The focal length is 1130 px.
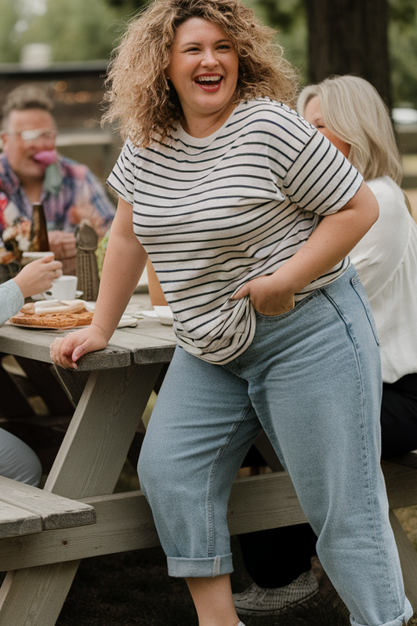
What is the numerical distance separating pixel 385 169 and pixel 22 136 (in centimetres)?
207

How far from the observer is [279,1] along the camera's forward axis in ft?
40.6

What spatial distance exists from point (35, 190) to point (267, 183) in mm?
2617

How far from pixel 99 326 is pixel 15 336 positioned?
1.48ft

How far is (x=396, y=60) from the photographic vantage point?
42.3 metres

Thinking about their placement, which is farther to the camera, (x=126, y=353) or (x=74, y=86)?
(x=74, y=86)

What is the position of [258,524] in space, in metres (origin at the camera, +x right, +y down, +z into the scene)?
(0.15, 0.62, 3.35)

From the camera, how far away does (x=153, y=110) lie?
2797 mm

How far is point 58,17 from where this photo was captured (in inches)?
2500

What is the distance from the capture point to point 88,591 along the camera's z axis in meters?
3.95

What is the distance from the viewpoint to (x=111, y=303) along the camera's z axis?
307cm

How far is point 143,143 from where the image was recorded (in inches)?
112

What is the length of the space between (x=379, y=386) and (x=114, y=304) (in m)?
0.75

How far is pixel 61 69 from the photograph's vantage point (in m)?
33.4

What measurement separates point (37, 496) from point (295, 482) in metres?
0.68

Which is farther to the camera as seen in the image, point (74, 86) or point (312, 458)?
point (74, 86)

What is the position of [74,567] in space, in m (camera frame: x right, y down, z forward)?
(-0.37, 0.70, 3.12)

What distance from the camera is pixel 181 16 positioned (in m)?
2.77

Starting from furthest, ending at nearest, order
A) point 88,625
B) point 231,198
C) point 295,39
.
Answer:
point 295,39, point 88,625, point 231,198

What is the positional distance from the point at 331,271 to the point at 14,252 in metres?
1.58

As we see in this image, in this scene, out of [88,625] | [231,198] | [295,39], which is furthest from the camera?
[295,39]

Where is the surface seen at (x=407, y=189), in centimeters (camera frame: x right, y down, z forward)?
(231, -143, 1315)

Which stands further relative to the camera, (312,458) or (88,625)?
(88,625)
